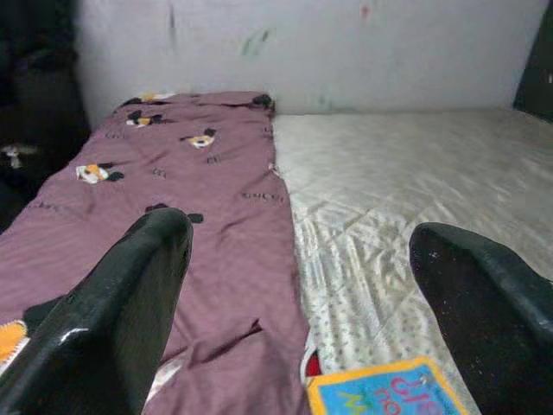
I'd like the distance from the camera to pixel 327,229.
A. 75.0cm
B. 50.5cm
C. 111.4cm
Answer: A. 75.0cm
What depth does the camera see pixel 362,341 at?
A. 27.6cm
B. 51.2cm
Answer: B. 51.2cm
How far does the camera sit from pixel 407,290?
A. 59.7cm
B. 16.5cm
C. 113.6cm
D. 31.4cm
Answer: A. 59.7cm
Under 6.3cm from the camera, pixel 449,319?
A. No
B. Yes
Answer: A. No
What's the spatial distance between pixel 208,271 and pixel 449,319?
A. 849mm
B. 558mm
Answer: B. 558mm
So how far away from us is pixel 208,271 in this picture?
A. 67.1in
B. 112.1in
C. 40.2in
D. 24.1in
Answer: D. 24.1in
